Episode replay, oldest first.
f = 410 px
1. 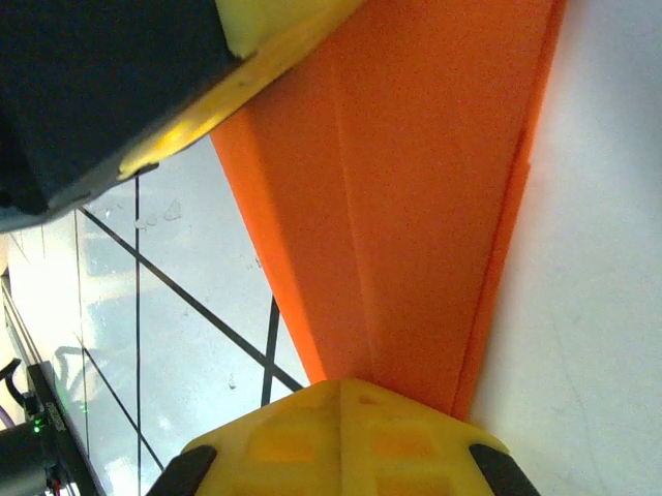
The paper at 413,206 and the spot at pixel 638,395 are 1.7 inches apart.
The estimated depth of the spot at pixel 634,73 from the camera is 2.0 inches.
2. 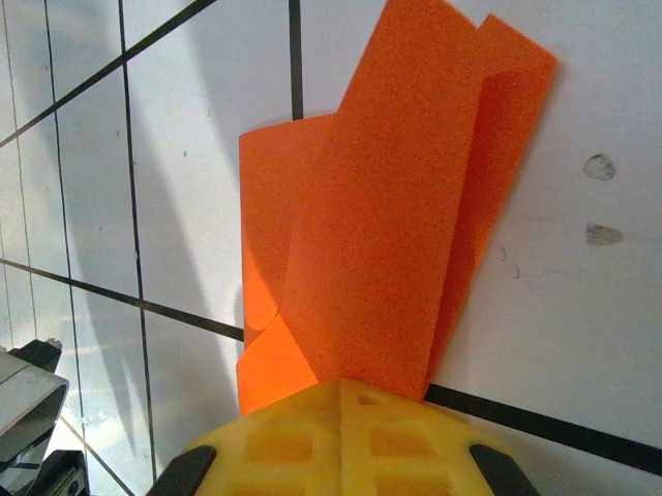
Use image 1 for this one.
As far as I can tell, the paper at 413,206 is 2.9 inches from the camera.
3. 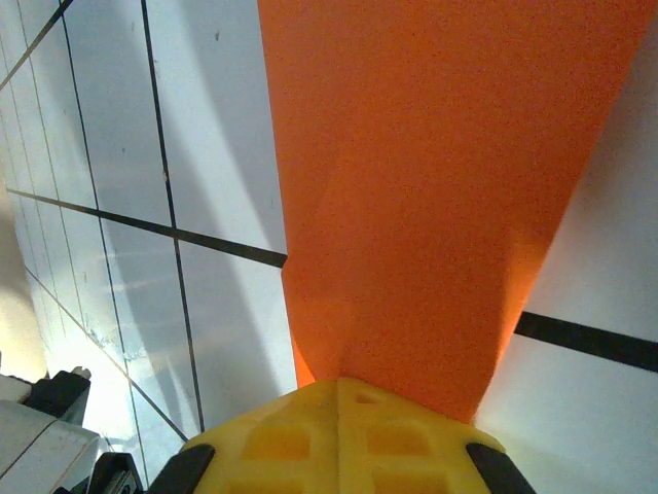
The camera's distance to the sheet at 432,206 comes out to 2.6 inches.
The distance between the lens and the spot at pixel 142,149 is 6.1 inches.
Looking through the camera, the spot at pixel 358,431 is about 2.7 inches away.
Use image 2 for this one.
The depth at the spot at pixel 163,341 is 6.3 inches.
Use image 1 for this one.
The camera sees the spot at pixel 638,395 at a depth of 2.2 inches.
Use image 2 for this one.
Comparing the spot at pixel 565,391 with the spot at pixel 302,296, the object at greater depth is the spot at pixel 302,296.
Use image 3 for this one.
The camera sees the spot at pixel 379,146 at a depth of 2.8 inches.
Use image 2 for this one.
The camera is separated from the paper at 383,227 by 3.1 inches.
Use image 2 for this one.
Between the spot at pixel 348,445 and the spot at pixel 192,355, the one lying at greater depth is the spot at pixel 192,355.
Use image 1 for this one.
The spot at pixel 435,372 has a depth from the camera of 3.0 inches.
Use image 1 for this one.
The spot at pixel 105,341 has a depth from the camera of 9.3 inches.
